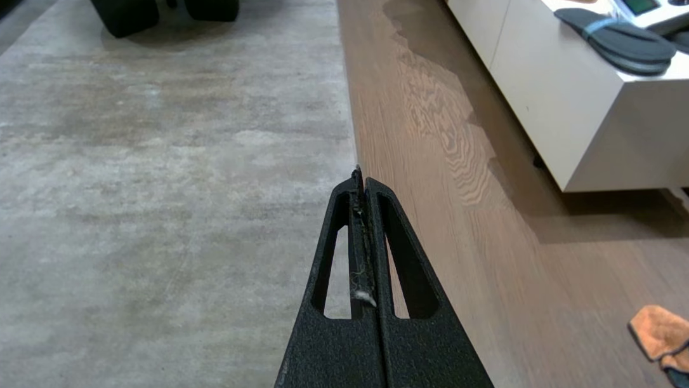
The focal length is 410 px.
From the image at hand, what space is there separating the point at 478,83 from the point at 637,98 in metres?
0.778

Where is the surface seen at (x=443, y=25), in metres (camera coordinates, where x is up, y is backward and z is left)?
(0.773, -1.931, -0.447)

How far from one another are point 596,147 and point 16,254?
1.382m

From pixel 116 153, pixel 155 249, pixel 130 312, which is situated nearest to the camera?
pixel 130 312

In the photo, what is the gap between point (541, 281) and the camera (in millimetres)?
951

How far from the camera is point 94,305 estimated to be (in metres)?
0.873

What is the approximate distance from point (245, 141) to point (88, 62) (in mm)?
889

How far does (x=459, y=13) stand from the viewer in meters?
1.739

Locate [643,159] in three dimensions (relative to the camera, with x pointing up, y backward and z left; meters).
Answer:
(0.076, -0.945, -0.669)

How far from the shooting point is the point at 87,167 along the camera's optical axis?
1189mm

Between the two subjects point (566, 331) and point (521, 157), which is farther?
point (521, 157)

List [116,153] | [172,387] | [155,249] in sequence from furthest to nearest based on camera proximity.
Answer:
1. [116,153]
2. [155,249]
3. [172,387]

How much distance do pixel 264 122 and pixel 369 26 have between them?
846mm

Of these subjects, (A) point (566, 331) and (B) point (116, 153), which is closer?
(A) point (566, 331)

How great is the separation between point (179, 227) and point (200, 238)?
0.244 feet

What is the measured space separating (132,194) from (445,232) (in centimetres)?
86.1

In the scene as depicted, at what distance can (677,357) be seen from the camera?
80.1 centimetres

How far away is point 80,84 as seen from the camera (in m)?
1.518

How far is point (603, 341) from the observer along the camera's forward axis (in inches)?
33.48

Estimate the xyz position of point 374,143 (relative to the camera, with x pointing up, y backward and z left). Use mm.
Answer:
(158, -1302, -88)

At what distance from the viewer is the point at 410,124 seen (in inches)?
54.00

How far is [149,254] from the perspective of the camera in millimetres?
969

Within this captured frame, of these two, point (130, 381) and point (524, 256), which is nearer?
point (130, 381)
